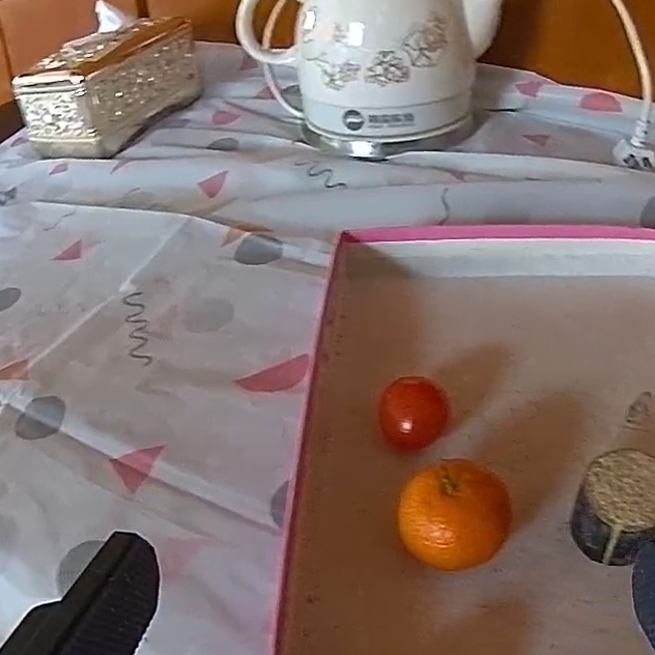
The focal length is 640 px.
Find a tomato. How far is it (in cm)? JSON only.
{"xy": [413, 413], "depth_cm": 25.4}
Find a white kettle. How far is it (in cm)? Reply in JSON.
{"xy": [375, 52], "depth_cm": 44.1}
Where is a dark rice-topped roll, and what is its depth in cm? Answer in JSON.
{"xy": [624, 502], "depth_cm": 20.9}
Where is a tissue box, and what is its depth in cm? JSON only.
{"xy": [103, 80], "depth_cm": 50.8}
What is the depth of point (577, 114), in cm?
52.8
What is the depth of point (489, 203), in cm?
40.5
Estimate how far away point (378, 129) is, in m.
0.484
